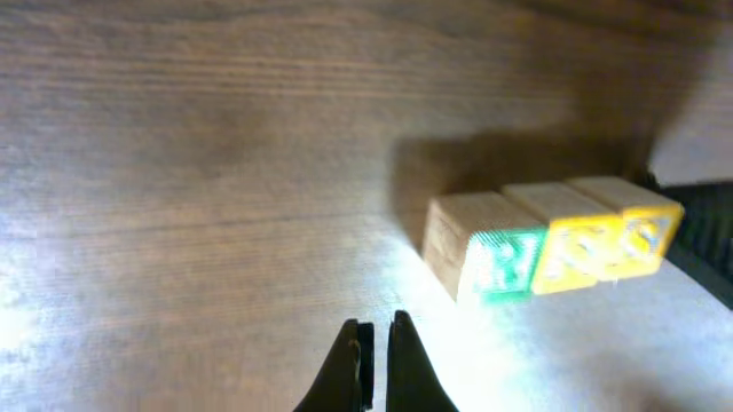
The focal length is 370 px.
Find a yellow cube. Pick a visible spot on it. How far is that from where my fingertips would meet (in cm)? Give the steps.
Where the fingertips would meet: pixel (363, 338), depth ≈ 9.5 cm
Yellow cube: pixel (584, 223), depth ≈ 12.9 cm
Ahead = object depth − fingertip depth = 12.9 − 9.5 = 3.4 cm
Right of the fingertips ≈ 7.7 cm
Down from the fingertips ≈ -2.8 cm
Straight-line distance = √(ahead² + right² + down²) = √(3.4² + 7.7² + (-2.8)²) = 8.9 cm
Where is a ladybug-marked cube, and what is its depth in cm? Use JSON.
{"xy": [485, 238], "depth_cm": 11.9}
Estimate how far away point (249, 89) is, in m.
0.11
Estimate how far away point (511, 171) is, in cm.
14.8
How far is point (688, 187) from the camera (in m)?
0.15
